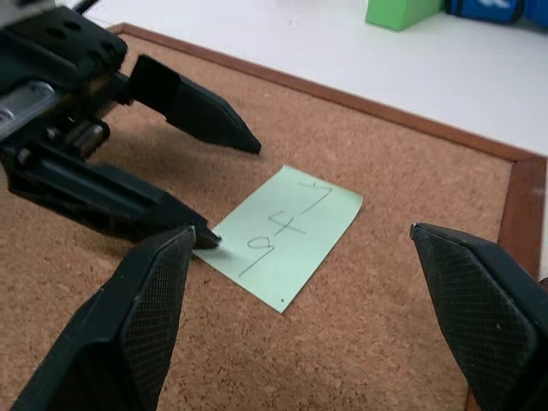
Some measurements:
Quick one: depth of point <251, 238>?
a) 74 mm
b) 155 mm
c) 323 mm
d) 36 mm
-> b)
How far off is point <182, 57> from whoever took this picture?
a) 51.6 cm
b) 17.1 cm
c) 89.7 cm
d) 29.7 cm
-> d)
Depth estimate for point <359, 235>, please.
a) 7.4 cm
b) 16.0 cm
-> b)
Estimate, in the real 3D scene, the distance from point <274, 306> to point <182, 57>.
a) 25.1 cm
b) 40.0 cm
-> a)
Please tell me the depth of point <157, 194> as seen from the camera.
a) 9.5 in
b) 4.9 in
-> b)
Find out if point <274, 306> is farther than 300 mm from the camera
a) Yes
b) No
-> b)
